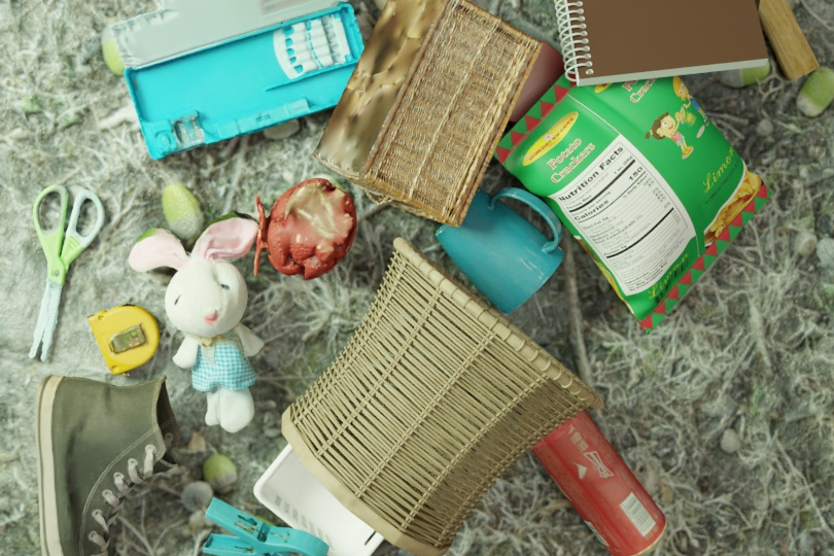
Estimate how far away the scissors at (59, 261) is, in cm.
90.9
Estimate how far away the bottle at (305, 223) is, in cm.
87.4
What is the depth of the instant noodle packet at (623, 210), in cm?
91.1
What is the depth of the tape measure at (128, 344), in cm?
90.7
